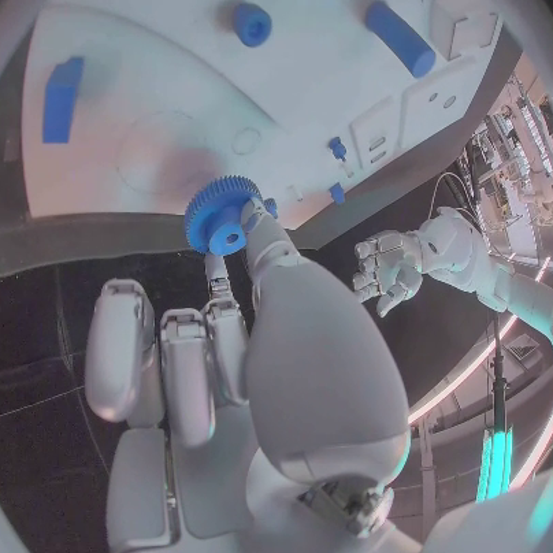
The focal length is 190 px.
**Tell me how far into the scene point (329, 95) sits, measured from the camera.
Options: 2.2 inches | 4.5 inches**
4.5 inches

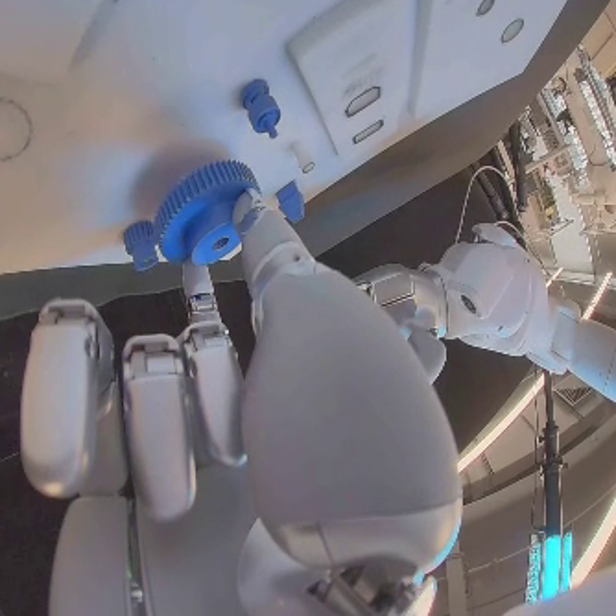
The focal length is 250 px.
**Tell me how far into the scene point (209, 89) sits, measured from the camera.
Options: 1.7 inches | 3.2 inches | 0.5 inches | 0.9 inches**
3.2 inches

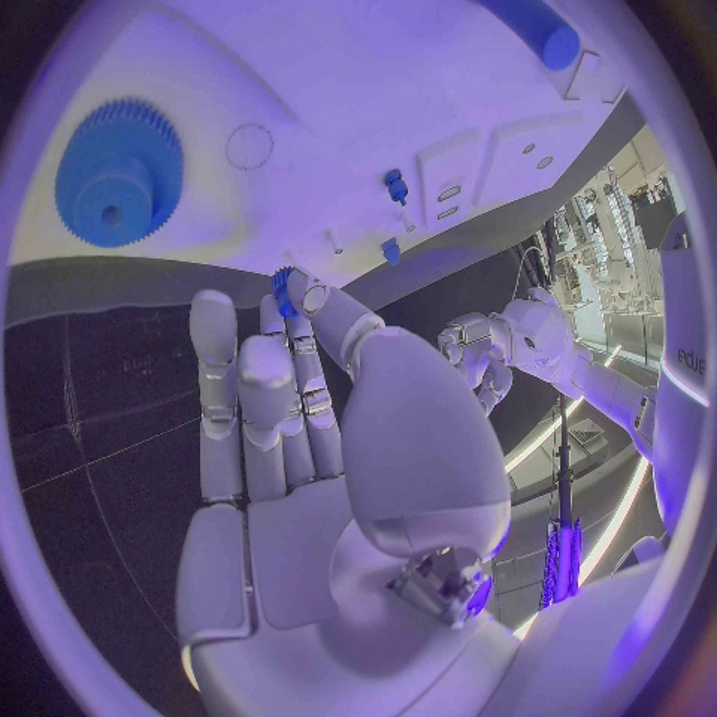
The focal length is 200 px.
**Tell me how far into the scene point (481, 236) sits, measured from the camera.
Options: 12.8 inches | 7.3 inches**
12.8 inches

